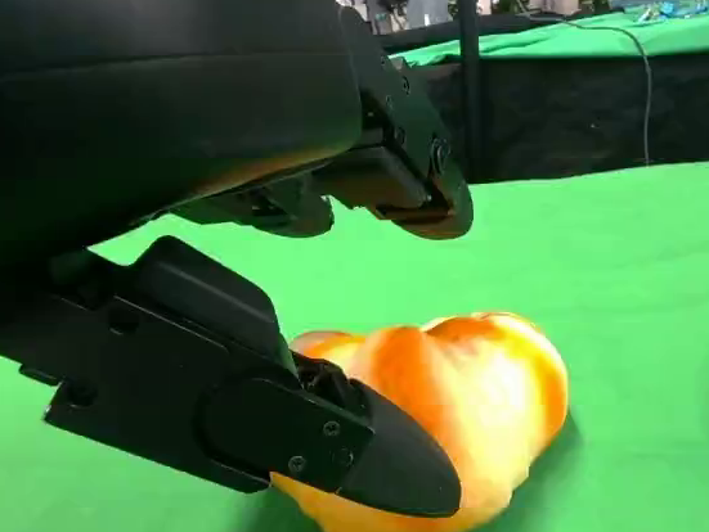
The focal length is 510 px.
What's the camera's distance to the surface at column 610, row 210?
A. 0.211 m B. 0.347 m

B

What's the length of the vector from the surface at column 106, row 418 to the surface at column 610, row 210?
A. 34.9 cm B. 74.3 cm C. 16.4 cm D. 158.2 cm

A

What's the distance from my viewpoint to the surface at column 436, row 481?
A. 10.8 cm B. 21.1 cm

A

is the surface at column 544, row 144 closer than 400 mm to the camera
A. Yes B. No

B

